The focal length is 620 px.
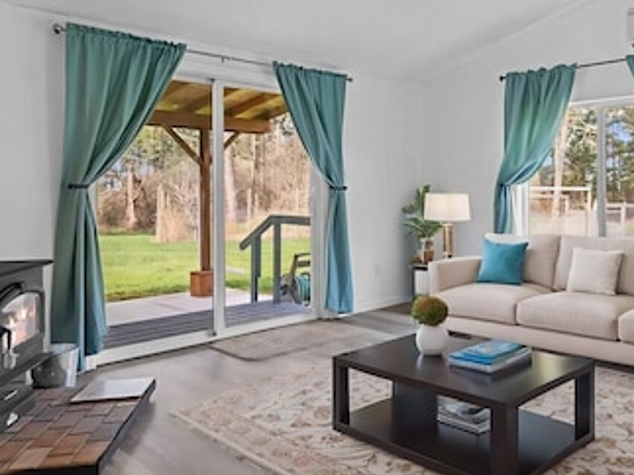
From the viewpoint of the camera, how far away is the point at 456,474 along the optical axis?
2.59m

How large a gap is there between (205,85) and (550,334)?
3374mm

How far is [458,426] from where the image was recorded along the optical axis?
2.99 metres

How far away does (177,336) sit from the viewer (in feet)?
17.0

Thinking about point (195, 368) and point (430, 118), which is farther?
point (430, 118)

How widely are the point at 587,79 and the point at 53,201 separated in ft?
14.0

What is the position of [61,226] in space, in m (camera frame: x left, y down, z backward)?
(1.62, -0.09, -4.48)

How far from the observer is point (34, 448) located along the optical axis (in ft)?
10.2

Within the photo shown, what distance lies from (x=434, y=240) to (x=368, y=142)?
1279 millimetres

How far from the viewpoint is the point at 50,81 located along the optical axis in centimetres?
446

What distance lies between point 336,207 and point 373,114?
3.68ft

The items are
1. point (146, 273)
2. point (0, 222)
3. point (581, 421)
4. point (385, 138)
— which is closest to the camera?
point (581, 421)

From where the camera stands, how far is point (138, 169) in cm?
499

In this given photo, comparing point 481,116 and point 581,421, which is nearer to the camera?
point 581,421

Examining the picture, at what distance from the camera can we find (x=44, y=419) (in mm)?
3478

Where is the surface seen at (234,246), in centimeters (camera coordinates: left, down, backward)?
(66, 6, -550)

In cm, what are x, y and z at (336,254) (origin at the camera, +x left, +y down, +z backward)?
(-21, 15, -585)

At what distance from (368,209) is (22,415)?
11.7 ft

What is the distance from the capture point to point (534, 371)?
2764mm

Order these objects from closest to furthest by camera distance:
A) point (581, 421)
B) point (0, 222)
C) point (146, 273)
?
point (581, 421) → point (0, 222) → point (146, 273)

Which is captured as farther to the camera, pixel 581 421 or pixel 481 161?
pixel 481 161

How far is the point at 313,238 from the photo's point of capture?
5.97 meters

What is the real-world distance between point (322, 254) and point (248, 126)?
1354 mm
